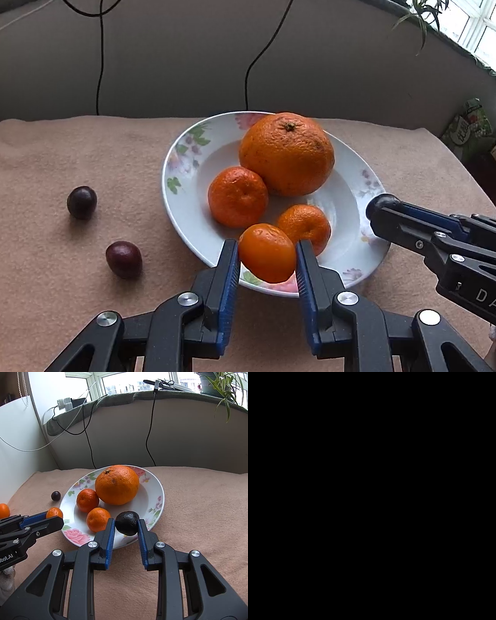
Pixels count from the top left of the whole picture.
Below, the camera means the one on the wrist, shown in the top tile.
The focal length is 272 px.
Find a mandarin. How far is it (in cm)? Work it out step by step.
Position in the image: (267, 253)
Opposite edges: (245, 230), (291, 276)
Apparent size = √((291 − 245)² + (276 − 230)²) = 65 px
Actual size ≈ 2.7 cm
Distance from the camera = focal length × actual size ÷ apparent size = 272 × 2.7 ÷ 65 = 11.3 cm
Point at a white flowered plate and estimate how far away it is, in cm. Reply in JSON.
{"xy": [185, 167], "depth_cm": 19.1}
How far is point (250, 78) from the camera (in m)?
0.411
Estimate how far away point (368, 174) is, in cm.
23.6
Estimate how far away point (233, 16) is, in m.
0.333
